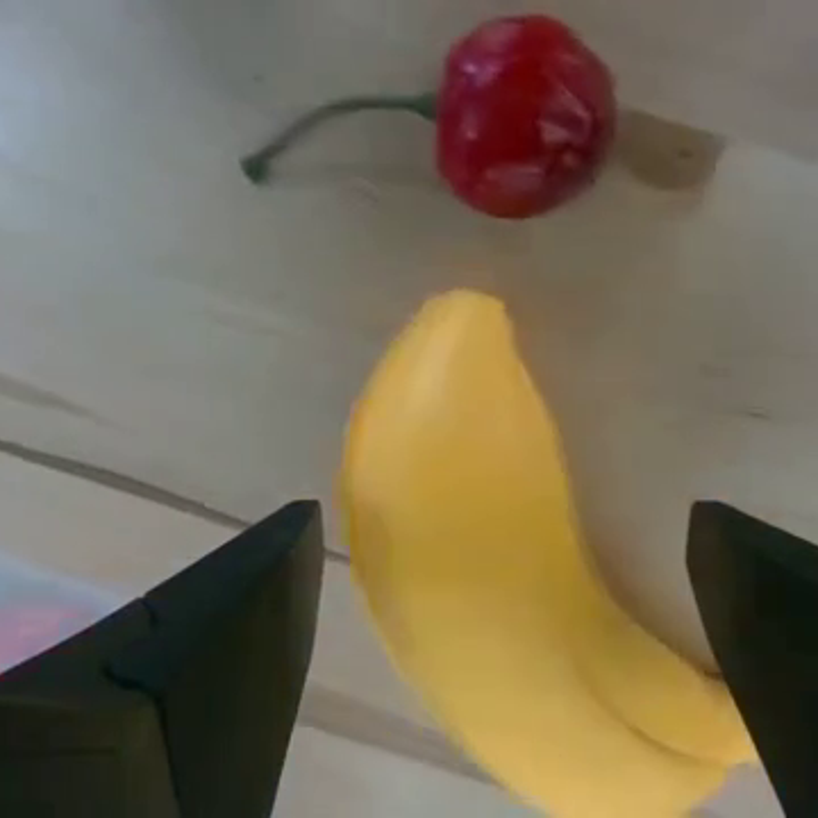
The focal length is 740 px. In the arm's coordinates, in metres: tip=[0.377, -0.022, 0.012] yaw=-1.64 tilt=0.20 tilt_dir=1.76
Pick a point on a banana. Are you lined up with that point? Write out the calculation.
Banana: pixel (494, 569)
Going straight down, the gripper lands at: (539, 495)
Offset right in the image ≈ -0.006 m
Offset up in the image ≈ -0.011 m
Image right, in the arm's axes = (cos(yaw), sin(yaw)) = (cos(-1.64), sin(-1.64)) = (-0.069, -0.998)
Image up, in the arm's axes = (-sin(yaw), cos(yaw)) = (0.998, -0.069)
Move = offset right × image right + offset up × image up = -0.006 × (-0.069, -0.998) + (-0.011) × (0.998, -0.069) = (-0.011, 0.007) m
Target = tip + move = (0.377, -0.022) + (-0.011, 0.007) = (0.366, -0.015) m
Distance to move = √((-0.011)² + 0.007²) = 0.013 m
Lined up (within 0.02 m)? 0.013 < 0.02, so yes
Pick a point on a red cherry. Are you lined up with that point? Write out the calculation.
Red cherry: pixel (523, 114)
Going straight down, the gripper lands at: (539, 495)
Offset right in the image ≈ -0.003 m
Offset up in the image ≈ 0.058 m
Image right, in the arm's axes = (cos(yaw), sin(yaw)) = (cos(-1.64), sin(-1.64)) = (-0.069, -0.998)
Image up, in the arm's axes = (-sin(yaw), cos(yaw)) = (0.998, -0.069)
Move = offset right × image right + offset up × image up = -0.003 × (-0.069, -0.998) + 0.058 × (0.998, -0.069) = (0.058, -0.001) m
Target = tip + move = (0.377, -0.022) + (0.058, -0.001) = (0.435, -0.023) m
Distance to move = √(0.058² + (-0.001)²) = 0.058 m
Lined up (within 0.02 m)? 0.058 ≥ 0.02, so no
